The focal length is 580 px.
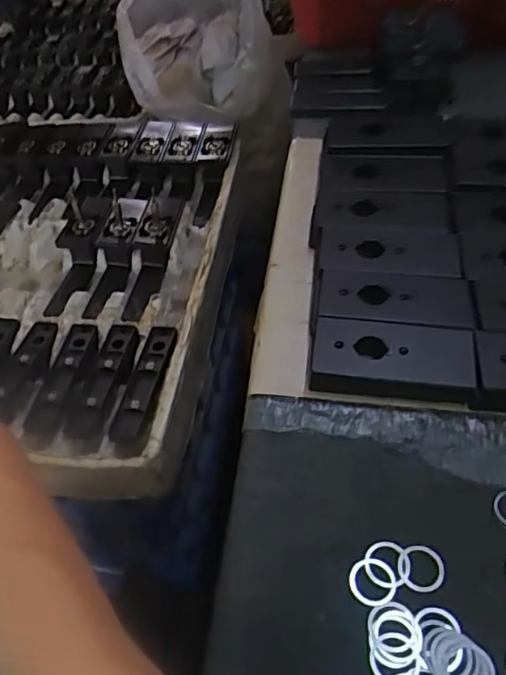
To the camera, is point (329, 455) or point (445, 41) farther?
point (445, 41)

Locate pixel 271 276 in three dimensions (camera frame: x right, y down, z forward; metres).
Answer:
(0.015, -0.051, 0.481)

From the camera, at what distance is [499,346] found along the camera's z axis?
1.262 ft

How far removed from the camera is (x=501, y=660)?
0.960ft

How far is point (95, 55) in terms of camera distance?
53.52 inches

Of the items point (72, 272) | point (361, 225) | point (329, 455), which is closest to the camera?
point (329, 455)

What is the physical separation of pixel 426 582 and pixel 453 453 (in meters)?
0.085

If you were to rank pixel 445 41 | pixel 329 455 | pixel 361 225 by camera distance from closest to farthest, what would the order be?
pixel 329 455
pixel 361 225
pixel 445 41

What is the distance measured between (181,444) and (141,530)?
0.646ft

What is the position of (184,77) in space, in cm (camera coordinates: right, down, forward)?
(-13.1, -50.0, 111.5)

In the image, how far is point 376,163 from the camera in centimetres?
51.8

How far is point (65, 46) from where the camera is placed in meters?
1.417

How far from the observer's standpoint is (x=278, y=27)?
2212 mm

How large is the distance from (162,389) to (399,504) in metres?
0.291

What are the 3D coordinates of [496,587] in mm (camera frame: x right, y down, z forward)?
(134, 138, 315)

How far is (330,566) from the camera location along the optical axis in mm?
325

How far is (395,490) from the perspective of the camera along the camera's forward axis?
13.90 inches

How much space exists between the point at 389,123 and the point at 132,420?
37.3cm

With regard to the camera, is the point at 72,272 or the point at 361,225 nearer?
the point at 361,225

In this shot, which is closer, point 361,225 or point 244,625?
point 244,625

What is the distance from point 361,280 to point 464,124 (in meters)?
0.234

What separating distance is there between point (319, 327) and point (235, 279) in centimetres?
69.2

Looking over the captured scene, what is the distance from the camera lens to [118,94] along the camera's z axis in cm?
122.0
